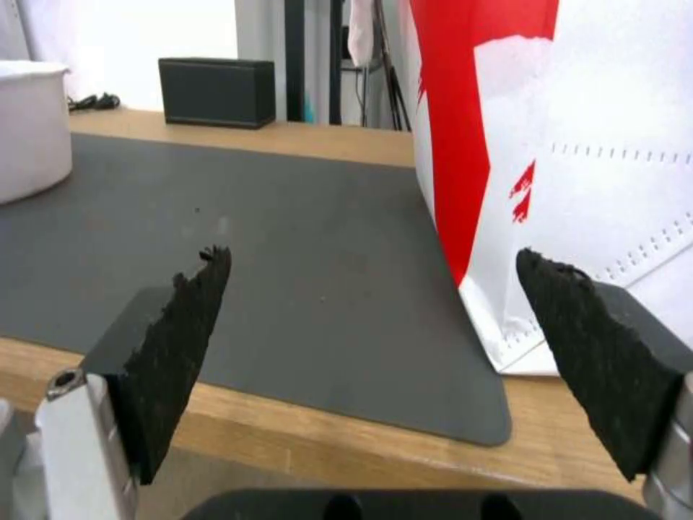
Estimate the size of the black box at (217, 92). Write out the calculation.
Real size ≈ 22.8 cm
Opposite edges: (162, 90), (274, 95)
Size in pixels = sqrt((274 - 162)^2 + (95 - 90)^2) = 112 px
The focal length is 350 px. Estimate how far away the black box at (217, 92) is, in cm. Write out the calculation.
Depth = focal length * real size / size in pixels = 350 * 22.8 / 112 = 71.2 cm
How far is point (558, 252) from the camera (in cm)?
18.3
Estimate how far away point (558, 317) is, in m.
0.108
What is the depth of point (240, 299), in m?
0.268
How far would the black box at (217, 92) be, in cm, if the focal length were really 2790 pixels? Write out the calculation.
Depth = focal length * real size / size in pixels = 2790 * 22.8 / 112 = 568.0 cm
